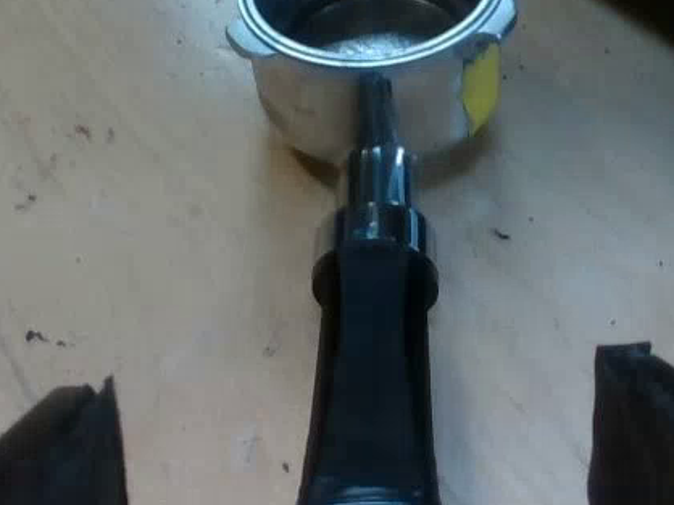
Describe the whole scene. An espresso portafilter with a round metal basket and a black handle lies on a pale, wood-like surface, with a patch of yellow on the side of its metal head. Small dark specks are scattered around it. Dark gripper fingers show at the lower left and right edges of the view.
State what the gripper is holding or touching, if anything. The gripper doesn't appear to be holding anything, as its two dark fingers are spread apart on either side of a handle.
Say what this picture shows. The picture shows a metal portafilter with a black handle on a light, speckled surface, seen between two dark gripper fingers.
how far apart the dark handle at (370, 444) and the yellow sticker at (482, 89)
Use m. About 0.09 m.
